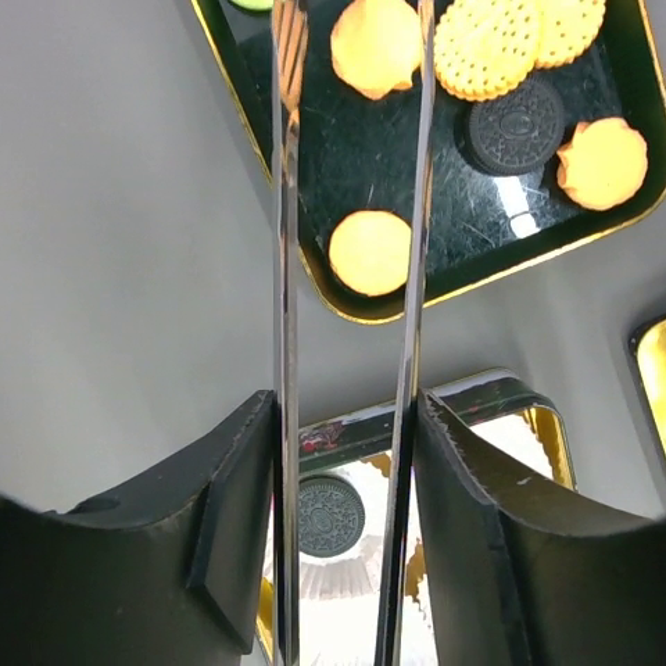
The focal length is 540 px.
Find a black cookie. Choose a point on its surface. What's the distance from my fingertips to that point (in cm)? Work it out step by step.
Where the fingertips would meet: pixel (343, 403), depth ≈ 14.9 cm
Black cookie: pixel (514, 131), depth ≈ 25.1 cm
Ahead = object depth − fingertip depth = 25.1 − 14.9 = 10.2 cm
Right of the fingertips ≈ 8.0 cm
Down from the fingertips ≈ -11.4 cm
Straight-line distance = √(ahead² + right² + down²) = √(10.2² + 8.0² + (-11.4)²) = 17.3 cm
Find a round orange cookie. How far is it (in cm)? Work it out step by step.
Position in the image: (602, 169)
Edges: (602, 120), (602, 210)
Apparent size = 210 − 120 = 90 px
Physical size ≈ 4.1 cm
Depth = focal length × physical size / apparent size = 540 × 4.1 / 90 = 24.6 cm
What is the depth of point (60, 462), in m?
0.30
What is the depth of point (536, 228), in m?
0.28
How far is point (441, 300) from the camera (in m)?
0.26
